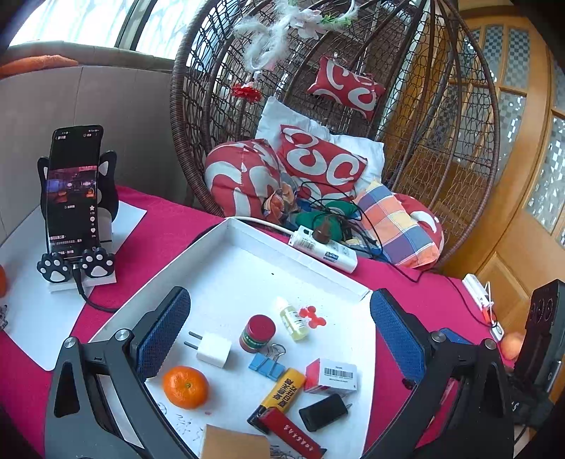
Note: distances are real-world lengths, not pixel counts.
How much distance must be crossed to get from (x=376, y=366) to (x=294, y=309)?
14.9cm

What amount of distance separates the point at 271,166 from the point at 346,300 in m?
0.381

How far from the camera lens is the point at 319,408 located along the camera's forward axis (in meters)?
0.156

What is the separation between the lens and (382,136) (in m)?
0.902

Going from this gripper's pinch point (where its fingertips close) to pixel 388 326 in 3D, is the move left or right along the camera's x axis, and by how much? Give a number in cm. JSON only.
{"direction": "right", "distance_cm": 5.2}

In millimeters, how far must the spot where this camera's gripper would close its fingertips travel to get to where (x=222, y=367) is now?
118

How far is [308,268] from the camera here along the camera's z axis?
0.323 metres

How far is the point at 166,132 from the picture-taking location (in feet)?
2.012

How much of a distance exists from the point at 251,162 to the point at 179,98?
7.77 inches

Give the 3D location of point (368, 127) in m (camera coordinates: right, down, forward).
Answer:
(0.416, -0.482, 0.874)

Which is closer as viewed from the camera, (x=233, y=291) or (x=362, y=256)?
(x=233, y=291)

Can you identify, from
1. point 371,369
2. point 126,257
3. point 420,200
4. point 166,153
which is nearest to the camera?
point 371,369

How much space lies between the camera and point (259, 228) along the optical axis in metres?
0.402

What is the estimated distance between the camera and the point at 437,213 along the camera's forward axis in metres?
0.649

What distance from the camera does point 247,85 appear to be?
48.0 centimetres

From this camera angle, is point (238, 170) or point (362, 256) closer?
point (238, 170)

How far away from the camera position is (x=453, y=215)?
22.81 inches

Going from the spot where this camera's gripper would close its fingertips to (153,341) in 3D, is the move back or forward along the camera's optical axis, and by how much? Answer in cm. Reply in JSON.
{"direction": "back", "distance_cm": 6.3}

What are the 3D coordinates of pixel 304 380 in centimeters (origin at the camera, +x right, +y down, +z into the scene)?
(2.6, 15.4, 18.5)

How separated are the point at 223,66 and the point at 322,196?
1.803 feet

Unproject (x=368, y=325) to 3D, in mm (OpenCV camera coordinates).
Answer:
(121, 128, 259)

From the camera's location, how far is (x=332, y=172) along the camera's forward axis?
0.786m

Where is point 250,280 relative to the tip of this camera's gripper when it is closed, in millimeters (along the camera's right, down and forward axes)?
(-40, 33, 163)

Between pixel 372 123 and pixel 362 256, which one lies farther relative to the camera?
pixel 372 123

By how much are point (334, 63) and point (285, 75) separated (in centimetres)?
21.7

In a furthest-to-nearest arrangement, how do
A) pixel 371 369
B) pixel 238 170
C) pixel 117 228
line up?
pixel 238 170
pixel 117 228
pixel 371 369

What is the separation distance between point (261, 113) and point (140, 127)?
1.506ft
